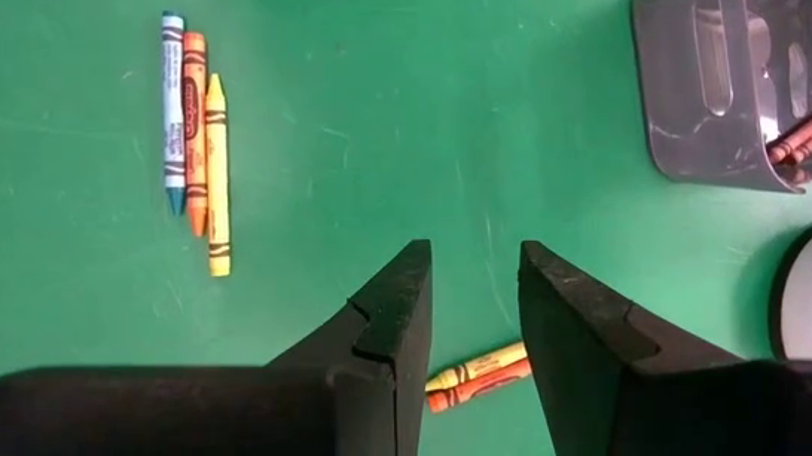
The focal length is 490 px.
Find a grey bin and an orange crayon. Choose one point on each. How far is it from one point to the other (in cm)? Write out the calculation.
Grey bin: at (777, 8), depth: about 30.9 cm
Orange crayon: at (195, 42), depth: about 21.9 cm
Difference in the image plane: about 33.2 cm
Depth difference = 30.9 - 21.9 = 9.0 cm
Distance = sqrt(difference in the image plane^2 + depth difference^2) = sqrt(33.2^2 + 9.0^2) = 34.4 cm
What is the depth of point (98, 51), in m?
0.215
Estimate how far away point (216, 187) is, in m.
0.219
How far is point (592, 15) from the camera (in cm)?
27.9
